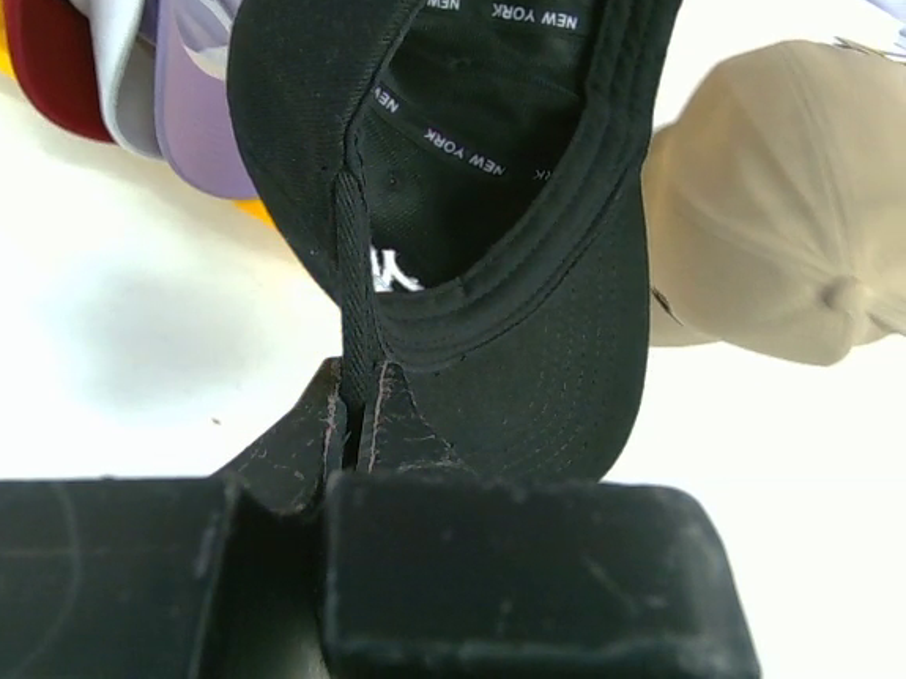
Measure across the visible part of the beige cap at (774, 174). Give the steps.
Actual span ≈ 16.2 cm
Edge pixels: (774, 44), (774, 355)
Span in pixels = 355 − 44 = 311 px
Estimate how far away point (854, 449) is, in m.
0.579
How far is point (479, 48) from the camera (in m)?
0.248
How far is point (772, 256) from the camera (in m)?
0.291
